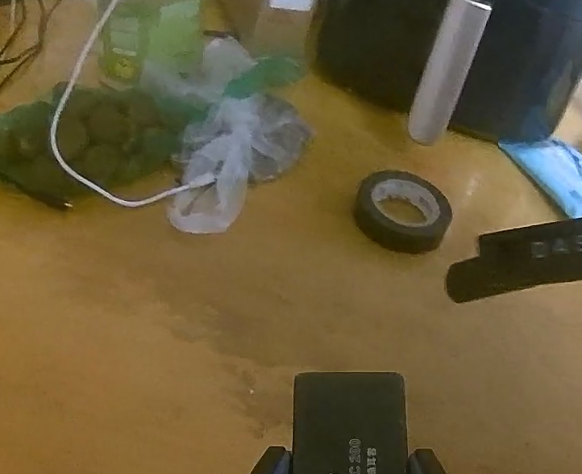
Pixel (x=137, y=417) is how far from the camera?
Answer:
I'd say 30.7 centimeters.
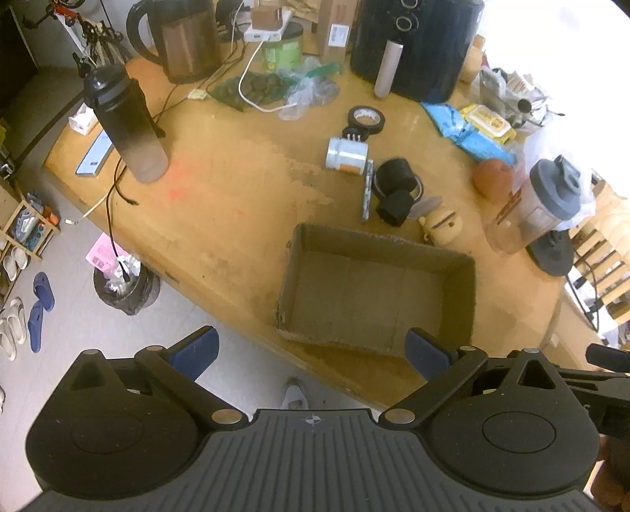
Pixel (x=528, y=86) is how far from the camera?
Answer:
I'd say 47.2 centimeters.
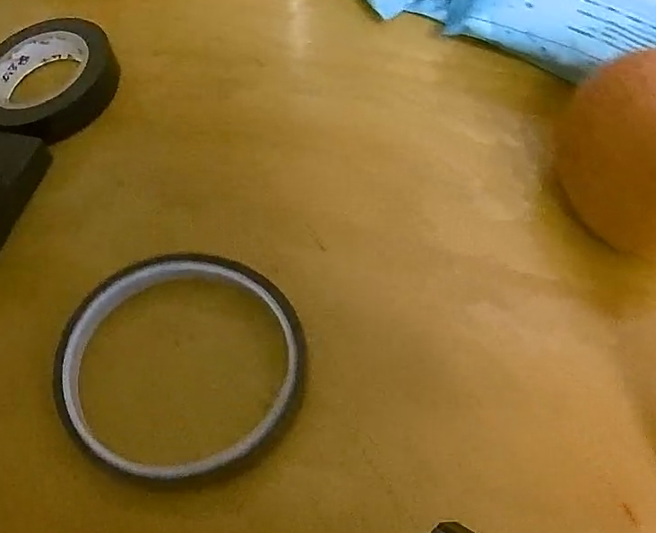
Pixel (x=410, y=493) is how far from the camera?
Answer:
I'd say 21.1 centimeters.
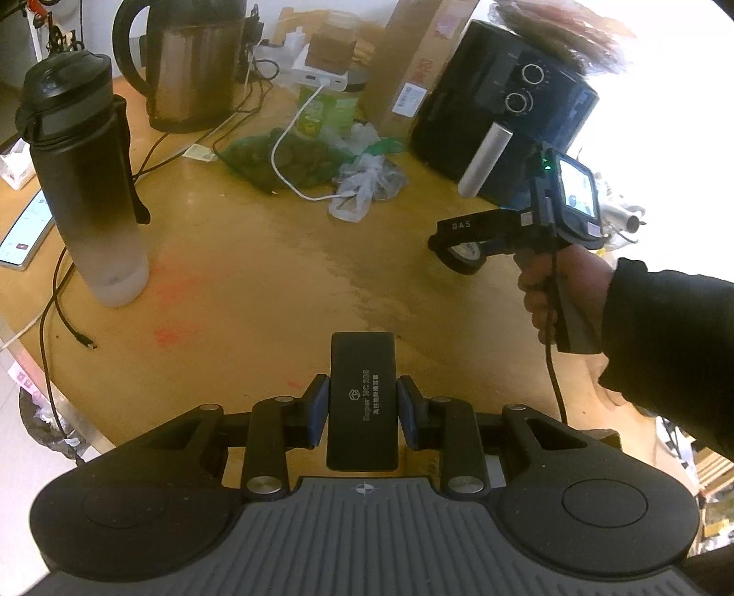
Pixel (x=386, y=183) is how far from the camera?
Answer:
I'd say 46.2 centimeters.
